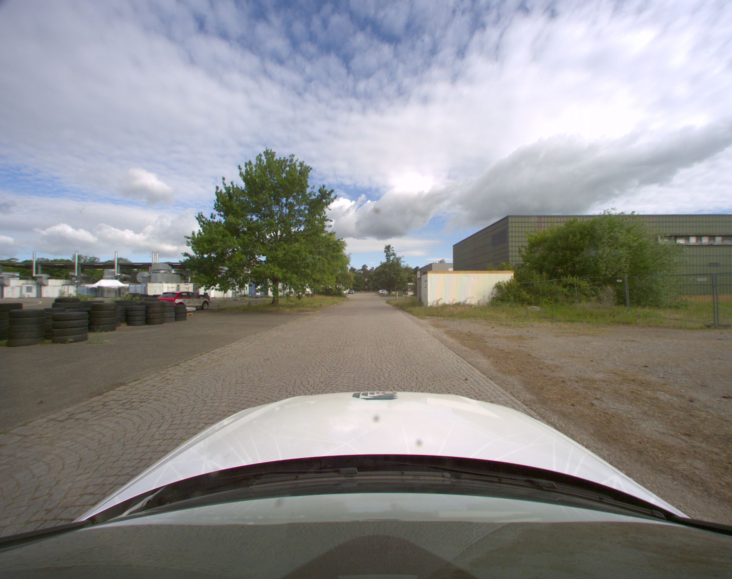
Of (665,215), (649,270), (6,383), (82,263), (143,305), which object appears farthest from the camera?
(82,263)

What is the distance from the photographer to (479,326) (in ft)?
35.8

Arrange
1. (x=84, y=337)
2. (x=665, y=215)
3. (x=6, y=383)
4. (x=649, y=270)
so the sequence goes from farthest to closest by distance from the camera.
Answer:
1. (x=665, y=215)
2. (x=649, y=270)
3. (x=84, y=337)
4. (x=6, y=383)

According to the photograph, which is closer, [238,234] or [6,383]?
[6,383]

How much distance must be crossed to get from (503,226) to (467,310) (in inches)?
953

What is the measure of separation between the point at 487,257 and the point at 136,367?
41098 millimetres

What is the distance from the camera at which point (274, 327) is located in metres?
11.7

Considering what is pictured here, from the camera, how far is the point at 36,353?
6.53 meters

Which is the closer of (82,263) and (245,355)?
(245,355)

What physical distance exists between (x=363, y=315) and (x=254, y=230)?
881cm

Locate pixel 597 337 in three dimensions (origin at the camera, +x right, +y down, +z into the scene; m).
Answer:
(6.99, 1.50, 8.44)

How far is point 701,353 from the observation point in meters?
6.20

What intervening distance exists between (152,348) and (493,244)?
38.9 m

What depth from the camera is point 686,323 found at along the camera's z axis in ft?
33.1

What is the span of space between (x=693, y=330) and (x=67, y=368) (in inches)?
686

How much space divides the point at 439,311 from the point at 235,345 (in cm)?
1184

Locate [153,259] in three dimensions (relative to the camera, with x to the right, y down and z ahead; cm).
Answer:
(-4314, -556, 5425)

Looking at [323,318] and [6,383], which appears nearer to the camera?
[6,383]

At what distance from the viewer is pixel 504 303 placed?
691 inches

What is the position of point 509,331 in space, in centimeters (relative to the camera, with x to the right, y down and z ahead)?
(489, 153, 967)

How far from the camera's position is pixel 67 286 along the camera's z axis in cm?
5516

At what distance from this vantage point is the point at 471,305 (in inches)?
707

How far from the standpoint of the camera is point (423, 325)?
453 inches
